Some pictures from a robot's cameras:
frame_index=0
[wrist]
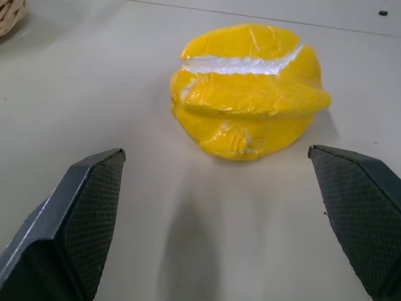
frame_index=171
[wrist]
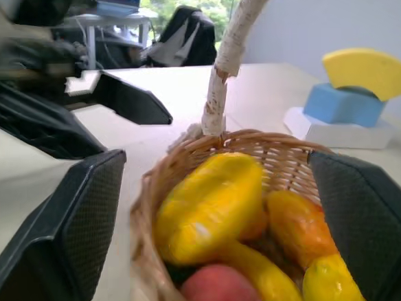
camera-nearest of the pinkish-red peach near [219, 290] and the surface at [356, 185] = surface at [356, 185]
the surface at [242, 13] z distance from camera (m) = 0.156
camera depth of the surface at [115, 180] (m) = 0.088
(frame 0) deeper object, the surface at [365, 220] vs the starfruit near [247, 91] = starfruit near [247, 91]
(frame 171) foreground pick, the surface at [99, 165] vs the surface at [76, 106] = surface at [99, 165]
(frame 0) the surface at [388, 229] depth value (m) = 0.064
